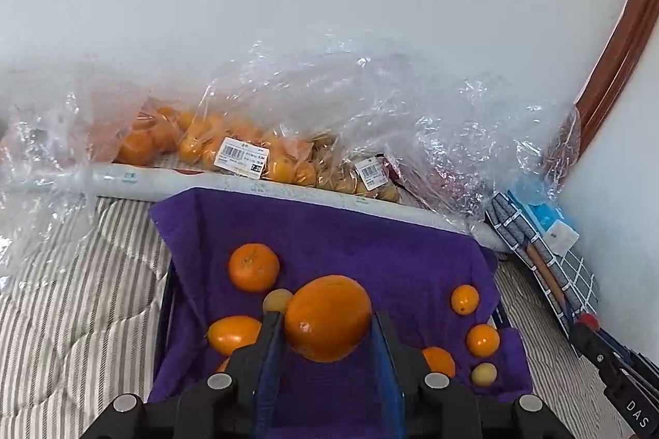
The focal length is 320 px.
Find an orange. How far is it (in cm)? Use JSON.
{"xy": [327, 315], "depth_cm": 11.0}
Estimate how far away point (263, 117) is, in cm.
35.8
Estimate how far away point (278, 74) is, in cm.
34.2
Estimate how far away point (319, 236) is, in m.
0.31
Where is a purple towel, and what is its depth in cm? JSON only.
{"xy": [408, 266], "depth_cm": 33.8}
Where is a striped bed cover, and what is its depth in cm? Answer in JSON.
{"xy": [85, 327], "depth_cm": 18.8}
